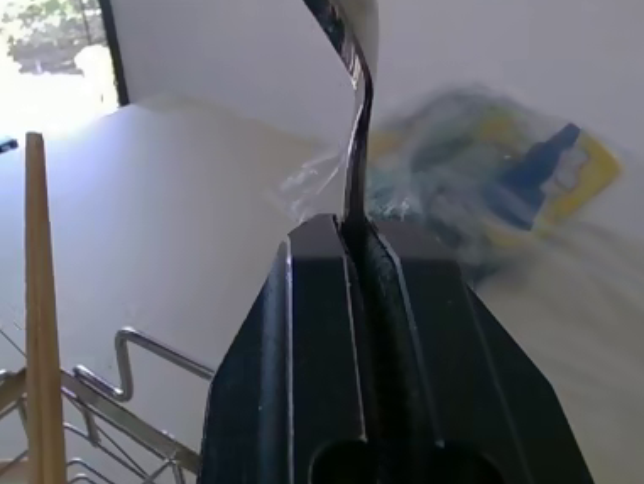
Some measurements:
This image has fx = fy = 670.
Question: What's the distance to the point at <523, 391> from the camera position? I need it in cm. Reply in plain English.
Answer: About 6.8 cm.

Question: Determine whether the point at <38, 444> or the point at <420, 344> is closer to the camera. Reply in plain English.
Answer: The closer one is the point at <420, 344>.

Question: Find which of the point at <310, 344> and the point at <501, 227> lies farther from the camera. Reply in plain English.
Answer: The point at <501, 227> sits farther back.

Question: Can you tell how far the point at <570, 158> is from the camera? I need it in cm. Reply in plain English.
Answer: I'd say 56.6 cm.

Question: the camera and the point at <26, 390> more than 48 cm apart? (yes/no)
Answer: no

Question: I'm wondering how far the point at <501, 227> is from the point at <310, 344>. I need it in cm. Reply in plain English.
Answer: I get 46.8 cm.

